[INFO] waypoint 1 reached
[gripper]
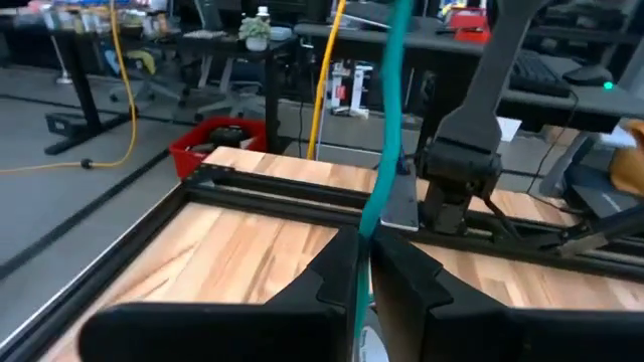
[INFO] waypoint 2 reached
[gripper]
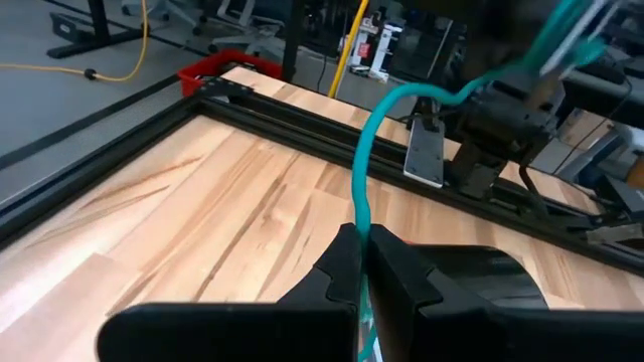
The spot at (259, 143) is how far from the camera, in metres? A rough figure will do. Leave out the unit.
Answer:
0.4
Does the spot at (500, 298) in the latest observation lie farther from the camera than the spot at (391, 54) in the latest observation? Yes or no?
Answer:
No.
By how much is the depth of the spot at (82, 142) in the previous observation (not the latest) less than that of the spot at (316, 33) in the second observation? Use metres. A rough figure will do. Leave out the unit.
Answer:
0.8
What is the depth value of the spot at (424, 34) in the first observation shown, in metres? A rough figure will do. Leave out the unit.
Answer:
0.7
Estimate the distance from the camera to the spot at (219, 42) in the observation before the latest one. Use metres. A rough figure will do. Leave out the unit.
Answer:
1.5
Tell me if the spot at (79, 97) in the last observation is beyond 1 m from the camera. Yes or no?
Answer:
Yes.
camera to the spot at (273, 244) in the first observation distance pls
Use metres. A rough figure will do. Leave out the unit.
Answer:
0.4
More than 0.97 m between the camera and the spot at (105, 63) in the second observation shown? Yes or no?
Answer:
Yes.
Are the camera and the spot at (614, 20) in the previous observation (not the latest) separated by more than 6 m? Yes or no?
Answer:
No.
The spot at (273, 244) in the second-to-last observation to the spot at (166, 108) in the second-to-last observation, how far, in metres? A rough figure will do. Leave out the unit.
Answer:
2.9
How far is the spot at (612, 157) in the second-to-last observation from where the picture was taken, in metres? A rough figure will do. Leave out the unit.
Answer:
1.2
